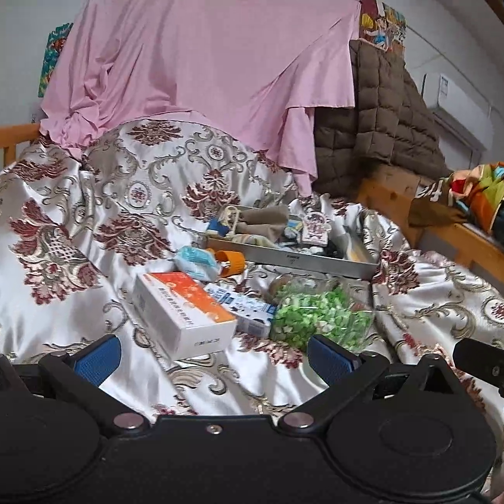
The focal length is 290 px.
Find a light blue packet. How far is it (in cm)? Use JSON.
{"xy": [197, 262], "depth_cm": 46.6}
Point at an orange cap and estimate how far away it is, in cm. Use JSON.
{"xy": [230, 262], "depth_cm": 48.4}
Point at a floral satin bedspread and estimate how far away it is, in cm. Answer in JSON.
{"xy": [17, 240], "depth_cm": 29.1}
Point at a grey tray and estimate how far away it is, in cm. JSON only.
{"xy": [292, 260], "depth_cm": 54.7}
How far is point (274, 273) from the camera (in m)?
0.53
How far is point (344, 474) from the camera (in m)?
0.04
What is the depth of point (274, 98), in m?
1.06
